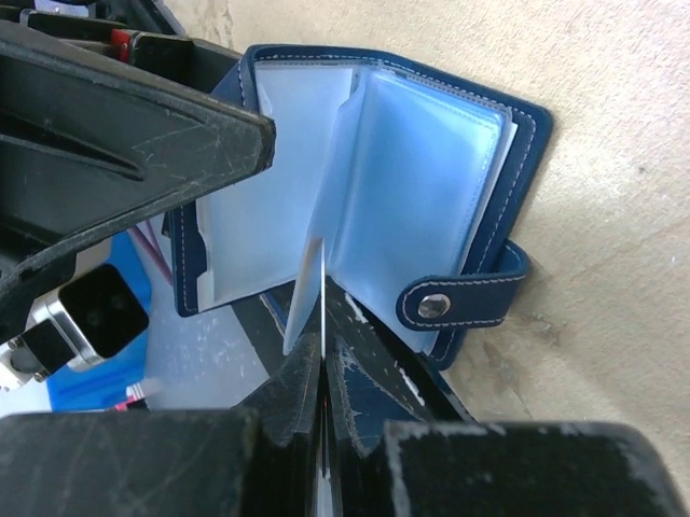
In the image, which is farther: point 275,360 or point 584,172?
point 275,360

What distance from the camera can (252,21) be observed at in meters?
0.249

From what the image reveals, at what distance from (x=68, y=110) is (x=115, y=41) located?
0.076 meters

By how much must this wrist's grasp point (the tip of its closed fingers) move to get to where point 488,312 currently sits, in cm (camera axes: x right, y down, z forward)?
(5.2, -1.1, 0.1)

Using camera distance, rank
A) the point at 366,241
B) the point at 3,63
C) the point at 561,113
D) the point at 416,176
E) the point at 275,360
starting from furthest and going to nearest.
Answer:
the point at 275,360, the point at 366,241, the point at 416,176, the point at 561,113, the point at 3,63

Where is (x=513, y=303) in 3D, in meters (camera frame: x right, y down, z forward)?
(0.057, 0.015, 0.161)

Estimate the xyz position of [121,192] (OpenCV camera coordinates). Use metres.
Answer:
(-0.061, -0.018, 0.125)

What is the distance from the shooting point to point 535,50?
0.137 m

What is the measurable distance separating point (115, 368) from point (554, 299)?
0.548 metres

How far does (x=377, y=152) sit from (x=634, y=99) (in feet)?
0.281

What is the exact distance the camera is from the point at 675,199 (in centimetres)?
11.7

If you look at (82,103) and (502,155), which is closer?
(82,103)

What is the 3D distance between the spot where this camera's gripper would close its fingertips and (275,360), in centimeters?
15.7

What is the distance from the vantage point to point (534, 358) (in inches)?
6.23

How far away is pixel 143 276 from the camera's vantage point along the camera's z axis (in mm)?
502

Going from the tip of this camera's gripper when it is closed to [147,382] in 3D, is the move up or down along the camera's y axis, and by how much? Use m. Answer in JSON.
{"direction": "down", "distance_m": 0.136}

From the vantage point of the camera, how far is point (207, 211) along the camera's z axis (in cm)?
15.5

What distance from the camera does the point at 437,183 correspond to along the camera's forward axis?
164mm

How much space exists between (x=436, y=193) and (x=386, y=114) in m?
0.035

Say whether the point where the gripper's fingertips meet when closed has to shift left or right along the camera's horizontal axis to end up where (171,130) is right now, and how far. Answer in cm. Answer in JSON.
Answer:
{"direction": "left", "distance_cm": 3.7}

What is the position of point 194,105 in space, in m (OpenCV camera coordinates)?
(-0.036, -0.037, 0.112)

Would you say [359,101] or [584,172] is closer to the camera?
[584,172]

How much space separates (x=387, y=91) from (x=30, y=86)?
0.111 m

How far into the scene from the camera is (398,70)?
16.7 centimetres

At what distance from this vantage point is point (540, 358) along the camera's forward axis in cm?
15.6

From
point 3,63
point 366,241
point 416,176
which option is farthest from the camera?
point 366,241

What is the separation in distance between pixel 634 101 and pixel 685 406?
0.081 m
